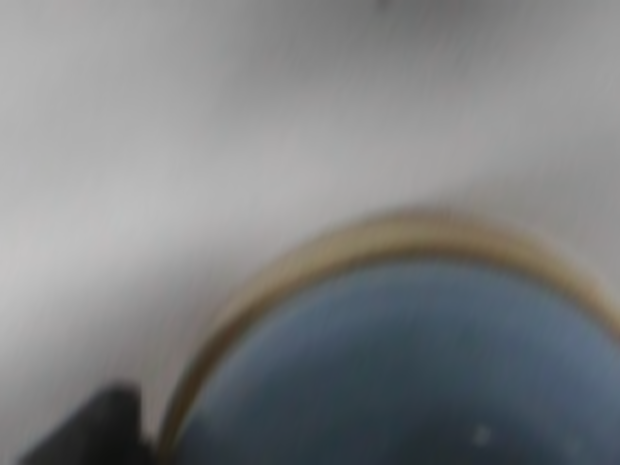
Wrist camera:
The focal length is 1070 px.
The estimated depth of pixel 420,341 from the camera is 102 mm.
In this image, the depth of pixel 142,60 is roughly 130 mm.
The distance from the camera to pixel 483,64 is 127 mm.
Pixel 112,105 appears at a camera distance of 131 mm.
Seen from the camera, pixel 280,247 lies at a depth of 132 mm.
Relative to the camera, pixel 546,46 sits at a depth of 126 mm.
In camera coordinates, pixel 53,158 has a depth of 133 mm.
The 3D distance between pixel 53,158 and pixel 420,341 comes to 54 mm.
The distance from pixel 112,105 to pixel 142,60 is 7 mm.
